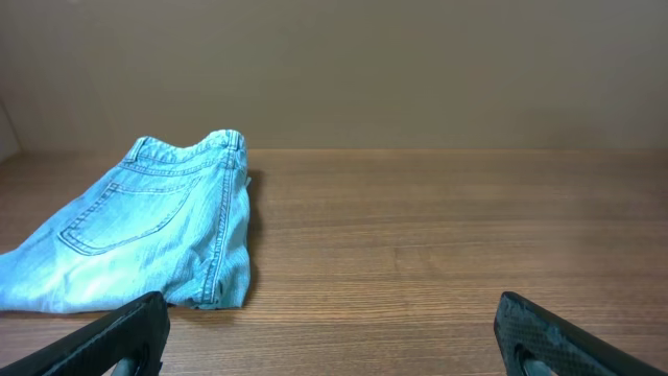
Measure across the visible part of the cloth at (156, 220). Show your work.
Actual size ≈ 21.9 cm
Edges: (43, 224), (247, 218)
Size in pixels = √((247 − 43)² + (224 − 218)²) = 204 px
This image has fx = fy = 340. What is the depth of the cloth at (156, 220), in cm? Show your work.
Depth = focal length × actual size ÷ size in pixels = 340 × 21.9 ÷ 204 = 36.5 cm
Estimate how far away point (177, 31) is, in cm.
51.6
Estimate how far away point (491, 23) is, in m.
0.519
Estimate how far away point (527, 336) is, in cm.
8.0
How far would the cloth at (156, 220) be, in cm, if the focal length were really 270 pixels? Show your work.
Depth = focal length × actual size ÷ size in pixels = 270 × 21.9 ÷ 204 = 29.0 cm
